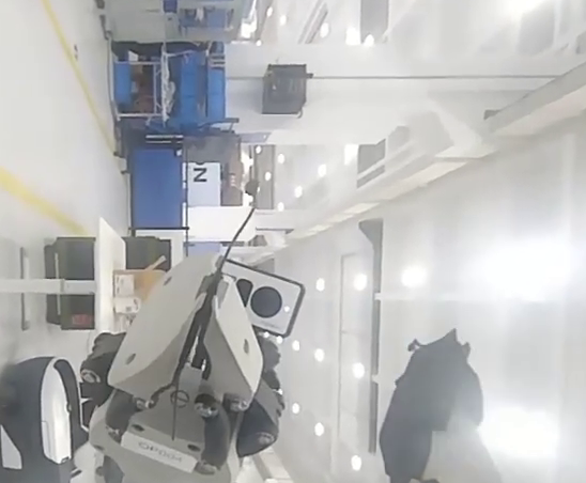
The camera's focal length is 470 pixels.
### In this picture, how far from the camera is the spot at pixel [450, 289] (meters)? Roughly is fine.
Close to 5.96 m.

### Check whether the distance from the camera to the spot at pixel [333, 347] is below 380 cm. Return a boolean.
False

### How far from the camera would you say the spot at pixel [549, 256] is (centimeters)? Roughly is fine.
534 cm, roughly.

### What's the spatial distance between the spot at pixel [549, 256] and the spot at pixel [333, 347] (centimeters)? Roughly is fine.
Estimated: 274 cm.

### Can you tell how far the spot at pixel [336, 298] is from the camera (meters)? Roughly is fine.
The depth is 7.05 m.

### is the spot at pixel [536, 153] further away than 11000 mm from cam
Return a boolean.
False

